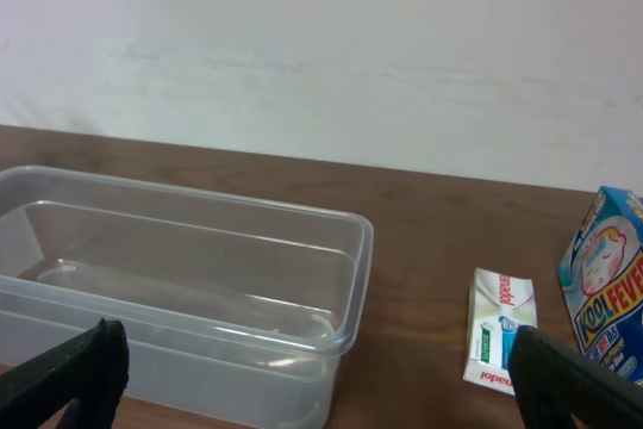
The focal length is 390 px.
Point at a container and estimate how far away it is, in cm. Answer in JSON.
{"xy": [228, 274], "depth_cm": 34.8}
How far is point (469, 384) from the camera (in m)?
0.285
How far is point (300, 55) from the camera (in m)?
0.557
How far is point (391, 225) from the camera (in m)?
0.470
